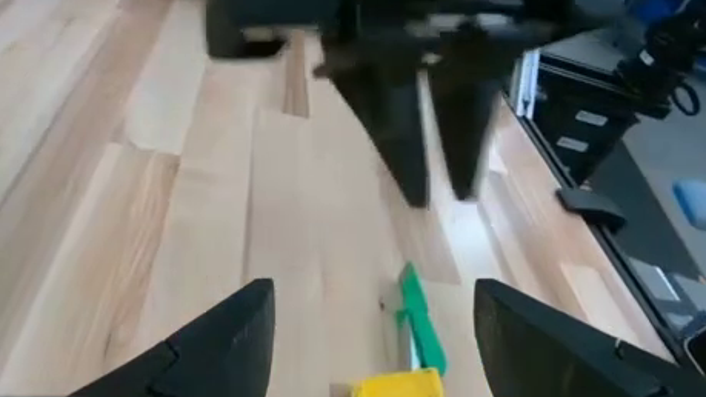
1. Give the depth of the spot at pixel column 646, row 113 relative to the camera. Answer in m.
The camera is 0.685 m from the spot at pixel column 646, row 113.
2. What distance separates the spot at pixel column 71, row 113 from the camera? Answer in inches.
12.0 in or so.
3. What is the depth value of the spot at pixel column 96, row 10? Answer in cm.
The camera is 41.6 cm from the spot at pixel column 96, row 10.
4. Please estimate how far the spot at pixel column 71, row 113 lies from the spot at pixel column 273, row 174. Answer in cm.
Looks like 13.2 cm.
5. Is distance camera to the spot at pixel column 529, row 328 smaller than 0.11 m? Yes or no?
Yes.
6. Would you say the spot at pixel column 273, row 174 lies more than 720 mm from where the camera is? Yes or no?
No.
